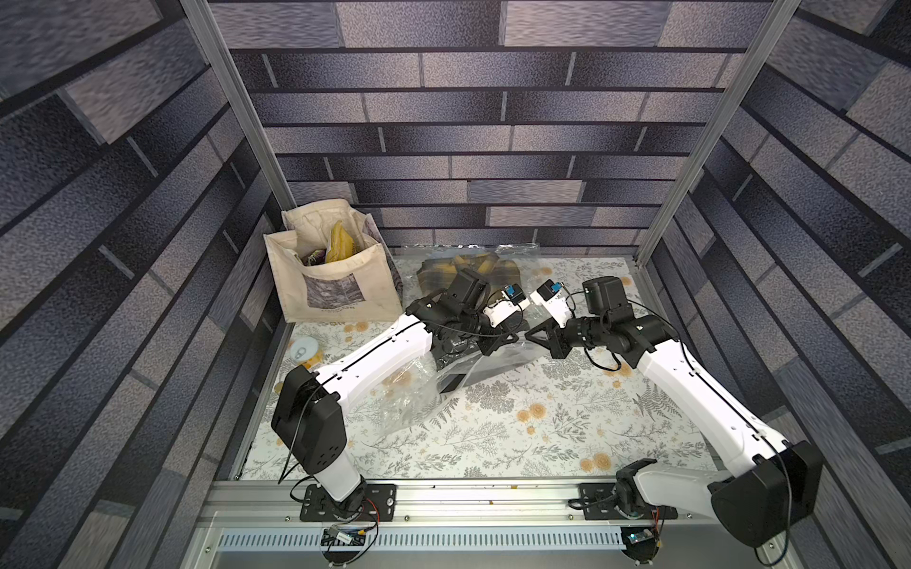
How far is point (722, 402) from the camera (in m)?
0.45
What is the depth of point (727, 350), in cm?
86.8
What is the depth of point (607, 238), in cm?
122.3
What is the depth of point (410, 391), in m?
0.93
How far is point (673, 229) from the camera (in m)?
1.10
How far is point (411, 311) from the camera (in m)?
0.58
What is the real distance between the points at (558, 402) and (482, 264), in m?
0.49
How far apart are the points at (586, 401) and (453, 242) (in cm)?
66.6
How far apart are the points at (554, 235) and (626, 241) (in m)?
0.26
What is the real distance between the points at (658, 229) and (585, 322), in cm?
71.7
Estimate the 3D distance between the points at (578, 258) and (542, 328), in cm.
62.1
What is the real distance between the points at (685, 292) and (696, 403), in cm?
69.0
